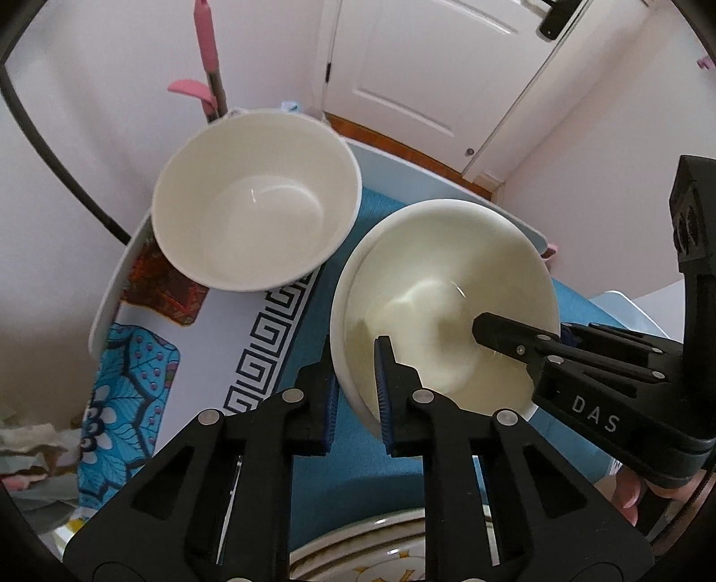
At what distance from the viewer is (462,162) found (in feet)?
3.525

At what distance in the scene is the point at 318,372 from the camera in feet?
0.305

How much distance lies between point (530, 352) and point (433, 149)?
46.89 inches

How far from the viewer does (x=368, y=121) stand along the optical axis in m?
1.116

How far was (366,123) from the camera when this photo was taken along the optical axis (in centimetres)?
113.3

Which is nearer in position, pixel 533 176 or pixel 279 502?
pixel 279 502

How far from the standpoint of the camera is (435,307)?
15.8 cm

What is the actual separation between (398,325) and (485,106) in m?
1.031

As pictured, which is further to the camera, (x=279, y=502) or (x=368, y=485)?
(x=368, y=485)

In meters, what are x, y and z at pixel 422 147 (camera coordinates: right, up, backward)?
(0.286, 0.625, -1.116)

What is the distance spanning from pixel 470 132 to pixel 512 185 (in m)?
0.298

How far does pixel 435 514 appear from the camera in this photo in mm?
41

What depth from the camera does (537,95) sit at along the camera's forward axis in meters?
0.614

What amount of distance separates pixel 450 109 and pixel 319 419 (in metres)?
1.140

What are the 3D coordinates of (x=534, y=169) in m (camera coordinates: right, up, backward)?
(0.704, 0.467, -0.866)

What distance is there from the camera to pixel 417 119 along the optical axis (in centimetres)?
99.0

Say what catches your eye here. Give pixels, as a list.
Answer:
- deep bowl [255,202]

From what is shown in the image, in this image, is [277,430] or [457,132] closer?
[277,430]
